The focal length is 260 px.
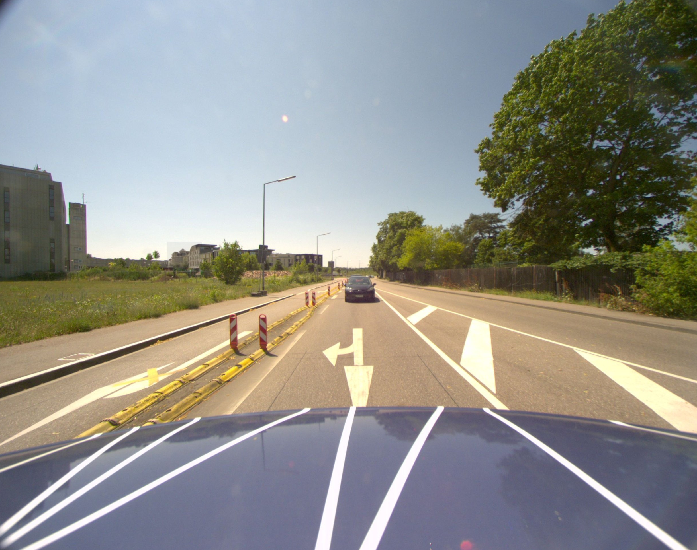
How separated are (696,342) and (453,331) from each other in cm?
626

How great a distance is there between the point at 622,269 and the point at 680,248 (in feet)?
6.50

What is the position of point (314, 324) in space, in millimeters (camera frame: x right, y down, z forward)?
(-1169, 1702, 8914)

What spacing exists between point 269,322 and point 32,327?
5936 millimetres

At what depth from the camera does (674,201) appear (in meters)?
18.4

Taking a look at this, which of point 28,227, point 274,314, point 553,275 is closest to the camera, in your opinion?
point 274,314

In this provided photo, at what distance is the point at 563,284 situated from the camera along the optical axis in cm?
1381

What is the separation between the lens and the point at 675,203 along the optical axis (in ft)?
55.2

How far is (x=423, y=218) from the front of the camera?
151ft

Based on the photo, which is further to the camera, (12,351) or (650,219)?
(650,219)

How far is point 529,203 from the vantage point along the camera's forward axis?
24.8 metres

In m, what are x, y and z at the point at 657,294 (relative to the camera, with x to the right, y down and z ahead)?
(10.82, 0.68, 8.83)

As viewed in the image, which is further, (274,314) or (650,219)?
(650,219)

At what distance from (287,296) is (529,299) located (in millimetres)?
15968

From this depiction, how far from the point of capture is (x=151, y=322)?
28.9 feet

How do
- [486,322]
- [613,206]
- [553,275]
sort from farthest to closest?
[613,206], [553,275], [486,322]

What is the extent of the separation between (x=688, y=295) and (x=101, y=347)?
1765cm

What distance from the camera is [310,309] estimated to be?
40.9 feet

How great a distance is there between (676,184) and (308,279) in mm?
36007

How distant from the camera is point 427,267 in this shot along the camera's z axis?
33.3 m

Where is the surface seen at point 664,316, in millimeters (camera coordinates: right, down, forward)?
(11009, 1452, 8779)

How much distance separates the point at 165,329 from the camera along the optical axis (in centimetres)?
779

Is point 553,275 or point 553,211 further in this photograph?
point 553,211
